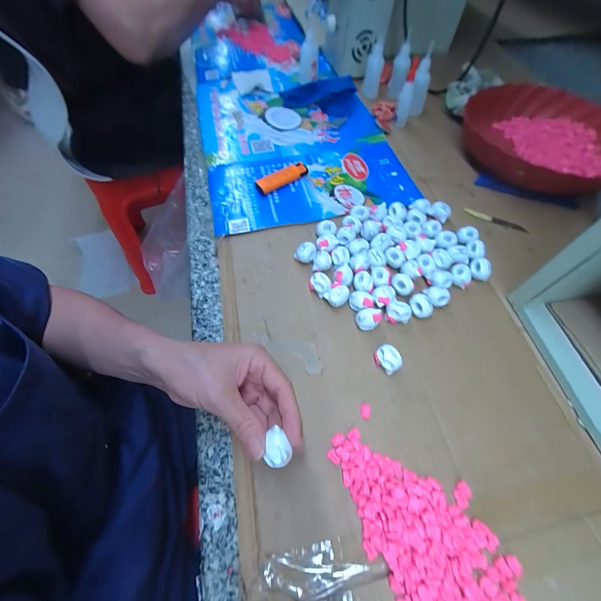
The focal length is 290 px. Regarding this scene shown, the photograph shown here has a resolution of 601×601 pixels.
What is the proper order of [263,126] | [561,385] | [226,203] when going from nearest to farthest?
1. [561,385]
2. [226,203]
3. [263,126]

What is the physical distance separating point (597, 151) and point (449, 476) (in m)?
0.543

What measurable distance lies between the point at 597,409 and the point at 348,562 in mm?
257

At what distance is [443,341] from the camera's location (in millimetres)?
314

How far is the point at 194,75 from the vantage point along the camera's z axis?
1.886 ft

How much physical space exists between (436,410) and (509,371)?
3.53 inches

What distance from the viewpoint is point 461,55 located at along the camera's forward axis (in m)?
0.631

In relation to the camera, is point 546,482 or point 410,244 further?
point 410,244

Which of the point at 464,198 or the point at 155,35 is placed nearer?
the point at 464,198

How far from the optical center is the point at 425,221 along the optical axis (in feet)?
1.234

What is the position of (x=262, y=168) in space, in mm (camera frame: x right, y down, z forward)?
(-57, -198, 435)

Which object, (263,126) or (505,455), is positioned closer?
(505,455)

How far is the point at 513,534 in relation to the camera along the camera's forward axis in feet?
0.734

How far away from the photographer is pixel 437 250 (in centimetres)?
34.9

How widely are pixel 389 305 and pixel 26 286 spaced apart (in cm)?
35.5

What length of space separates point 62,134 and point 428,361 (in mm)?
904

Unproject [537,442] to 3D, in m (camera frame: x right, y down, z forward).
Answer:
(0.212, 0.126, 0.259)

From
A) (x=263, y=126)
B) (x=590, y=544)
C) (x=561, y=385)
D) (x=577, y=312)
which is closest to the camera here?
(x=590, y=544)

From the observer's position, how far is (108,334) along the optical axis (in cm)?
26.7

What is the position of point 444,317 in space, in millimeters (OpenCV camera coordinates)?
(161, 19, 326)

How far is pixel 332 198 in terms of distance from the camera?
0.409m

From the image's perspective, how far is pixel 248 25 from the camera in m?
0.646

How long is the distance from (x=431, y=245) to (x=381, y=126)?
266 millimetres
